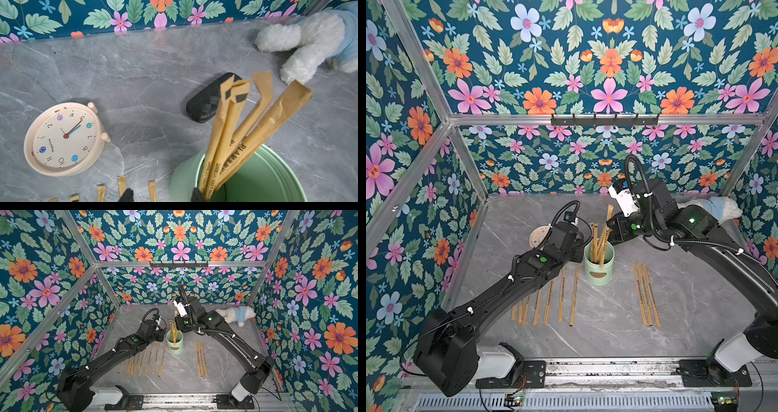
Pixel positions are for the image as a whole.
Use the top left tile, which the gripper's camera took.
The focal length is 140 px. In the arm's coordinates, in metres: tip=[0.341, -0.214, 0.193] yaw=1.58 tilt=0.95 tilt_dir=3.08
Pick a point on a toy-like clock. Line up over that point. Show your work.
Toy-like clock: at (64, 139)
Spot straight below the gripper: (155, 193)
Error right in the picture ~ -0.166 m
Error up in the picture ~ 0.081 m
Picture right, in the arm's axes = (cos(yaw), sin(yaw)) = (cos(1.58), sin(1.58)) = (-0.009, 1.000)
Picture up, in the arm's axes = (-sin(yaw), cos(yaw)) = (-1.000, -0.009)
Move = error right * picture right + error up * picture up = -0.166 * (-0.009, 1.000) + 0.081 * (-1.000, -0.009) = (-0.080, -0.167) m
New position = tip + move = (0.341, -0.214) + (-0.080, -0.167) = (0.261, -0.381) m
Distance to move = sqrt((-0.080)**2 + (-0.167)**2) = 0.185 m
Already lined up (within 0.02 m)? 0.185 >= 0.02, so no
